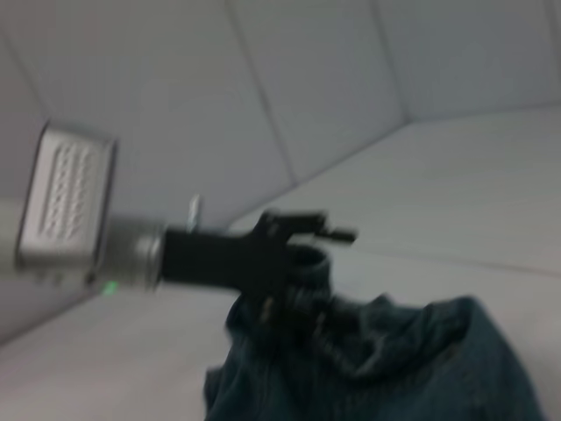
Of point (276, 119) and the gathered waist seen at (349, 358), the one farther from the camera is point (276, 119).
The nearer to the camera, of point (544, 17) and point (147, 320), is point (147, 320).
When point (308, 78) and point (373, 242) are compared by distance to the camera, the closer is point (373, 242).
